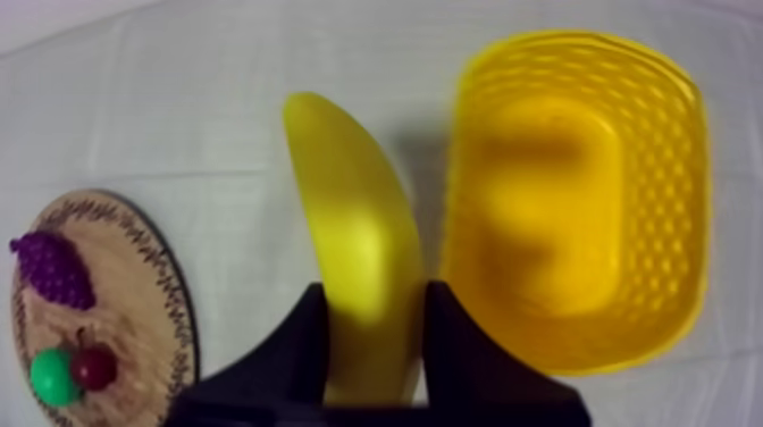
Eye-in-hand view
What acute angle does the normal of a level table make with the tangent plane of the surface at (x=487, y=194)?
Approximately 79 deg.

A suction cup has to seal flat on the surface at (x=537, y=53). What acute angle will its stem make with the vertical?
Approximately 87 deg.

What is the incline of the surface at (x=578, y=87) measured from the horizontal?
Approximately 83 deg.

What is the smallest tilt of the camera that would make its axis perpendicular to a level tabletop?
Approximately 9 deg.

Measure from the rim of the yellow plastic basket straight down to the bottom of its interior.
Approximately 3.9 in.

